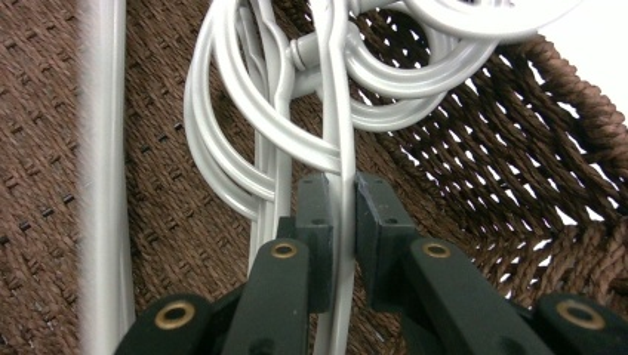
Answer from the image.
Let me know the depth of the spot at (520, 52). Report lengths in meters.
approximately 0.121 m
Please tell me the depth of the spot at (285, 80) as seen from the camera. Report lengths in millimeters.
approximately 98 mm
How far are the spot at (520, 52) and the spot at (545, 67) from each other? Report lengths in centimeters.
approximately 1.0 cm
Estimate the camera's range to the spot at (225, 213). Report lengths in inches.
approximately 7.5 in
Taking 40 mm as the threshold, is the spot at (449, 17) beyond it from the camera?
yes
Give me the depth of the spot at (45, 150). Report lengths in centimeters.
approximately 18.3 cm
